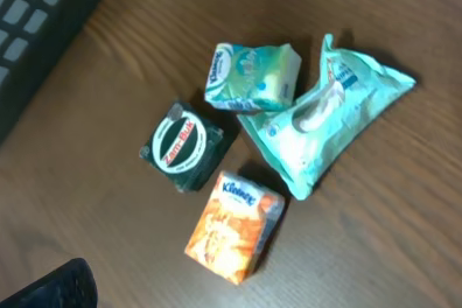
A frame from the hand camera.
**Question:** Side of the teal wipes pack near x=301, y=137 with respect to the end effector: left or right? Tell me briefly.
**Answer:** Right, judging by the image.

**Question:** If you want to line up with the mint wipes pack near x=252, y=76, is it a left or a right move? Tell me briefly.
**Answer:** Going by the photo, left.

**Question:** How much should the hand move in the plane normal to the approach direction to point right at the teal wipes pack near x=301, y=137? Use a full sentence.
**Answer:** It's 1.7 cm to the right and 4.0 cm down in the gripper's frame.

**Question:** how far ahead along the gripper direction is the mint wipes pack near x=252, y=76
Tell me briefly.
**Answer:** 23.0 cm from the fingertips.

